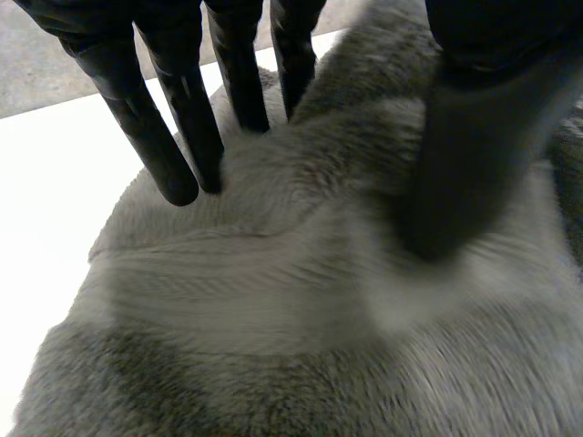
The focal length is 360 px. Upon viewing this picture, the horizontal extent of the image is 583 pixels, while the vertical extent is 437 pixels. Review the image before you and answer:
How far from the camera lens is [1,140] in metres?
0.414

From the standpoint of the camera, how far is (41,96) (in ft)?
1.842

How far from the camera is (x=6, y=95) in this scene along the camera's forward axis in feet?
1.772

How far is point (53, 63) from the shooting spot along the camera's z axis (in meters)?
0.551

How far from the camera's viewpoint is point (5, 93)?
1.767ft

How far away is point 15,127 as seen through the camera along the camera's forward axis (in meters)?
0.465
